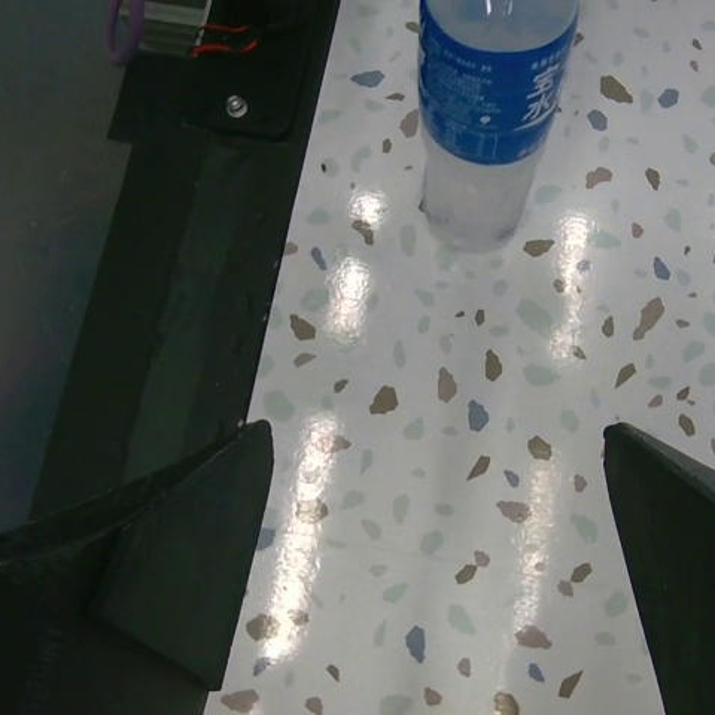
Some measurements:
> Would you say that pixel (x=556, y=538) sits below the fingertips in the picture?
yes
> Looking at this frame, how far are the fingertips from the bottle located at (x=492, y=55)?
0.149 meters
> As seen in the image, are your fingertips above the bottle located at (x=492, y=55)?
no
